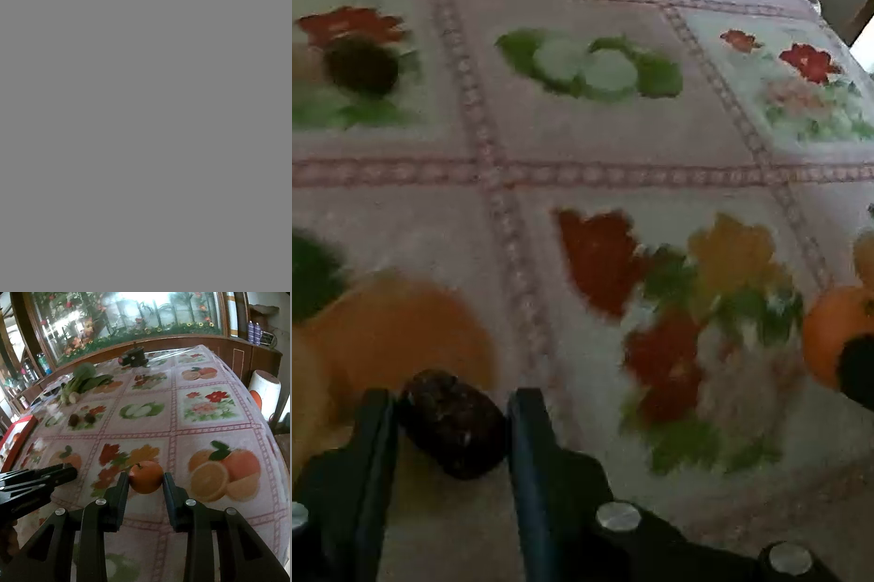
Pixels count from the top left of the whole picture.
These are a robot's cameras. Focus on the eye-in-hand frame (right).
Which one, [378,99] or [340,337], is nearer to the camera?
[340,337]

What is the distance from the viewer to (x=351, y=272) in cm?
14.2

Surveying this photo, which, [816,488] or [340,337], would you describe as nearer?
[340,337]

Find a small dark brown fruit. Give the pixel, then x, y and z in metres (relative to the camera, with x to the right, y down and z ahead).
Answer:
(454, 434), at (-0.025, 0.029, 0.111)

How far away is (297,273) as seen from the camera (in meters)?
0.14

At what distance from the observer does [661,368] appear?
0.17 metres

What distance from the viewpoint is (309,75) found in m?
0.17

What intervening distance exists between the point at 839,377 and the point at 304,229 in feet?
0.51

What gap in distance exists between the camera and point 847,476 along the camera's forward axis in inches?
6.75

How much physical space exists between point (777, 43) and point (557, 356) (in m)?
0.24

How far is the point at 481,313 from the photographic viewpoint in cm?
15.2

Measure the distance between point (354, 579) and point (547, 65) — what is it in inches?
7.83

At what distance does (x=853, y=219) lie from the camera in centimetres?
23.3

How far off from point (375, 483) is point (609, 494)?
0.04 m

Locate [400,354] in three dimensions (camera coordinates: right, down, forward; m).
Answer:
(-0.045, 0.016, 0.137)

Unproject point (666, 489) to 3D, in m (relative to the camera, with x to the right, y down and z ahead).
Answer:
(0.024, 0.052, 0.147)

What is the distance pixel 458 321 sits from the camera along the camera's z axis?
0.15 m

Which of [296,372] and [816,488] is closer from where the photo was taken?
[296,372]
